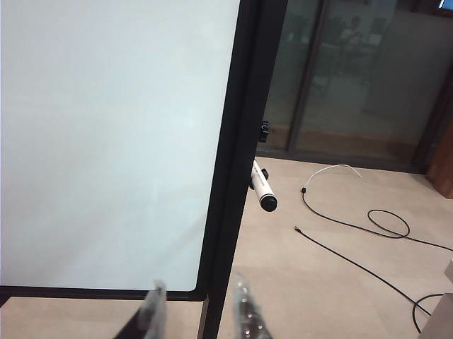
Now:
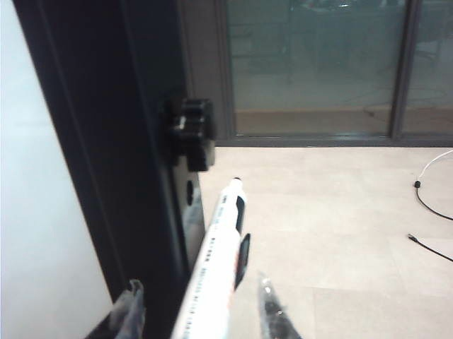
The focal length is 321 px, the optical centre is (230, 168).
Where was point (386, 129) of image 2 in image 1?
[284, 145]
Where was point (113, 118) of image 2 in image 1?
[249, 126]
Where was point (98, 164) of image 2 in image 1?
[239, 138]
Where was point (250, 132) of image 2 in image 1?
hidden
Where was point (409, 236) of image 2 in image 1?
[295, 228]
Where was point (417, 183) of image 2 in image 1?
[304, 189]
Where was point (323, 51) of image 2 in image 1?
hidden
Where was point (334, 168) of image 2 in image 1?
hidden
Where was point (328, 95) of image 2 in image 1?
hidden
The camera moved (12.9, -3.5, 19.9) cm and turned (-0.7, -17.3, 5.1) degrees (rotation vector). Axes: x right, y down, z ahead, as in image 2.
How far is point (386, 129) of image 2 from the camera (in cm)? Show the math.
Match in image 1: (284, 145)
Lens distortion: small
Without the rotation = (284, 145) rotated by (0.7, 17.3, -5.1) degrees = (390, 129)
Shift in x = 390 - 386 = 4 px, too small to triangulate
Estimated depth ≈ 204.4 cm
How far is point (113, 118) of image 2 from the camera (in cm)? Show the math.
Match in image 1: (249, 126)
Lens distortion: small
Without the rotation = (249, 126) rotated by (0.7, 17.3, -5.1) degrees = (347, 113)
Shift in x = 347 - 113 = 234 px
Pixels from centre = 347 - 230 = 117 px
Depth = (focal length · move right - pixels from centre · move ahead) / shift = (321 · 12.9 - 117 · 19.9) / 234 = (4140.9 - 2328.3) / 234 = 1812.6 / 234 = 7.7 cm
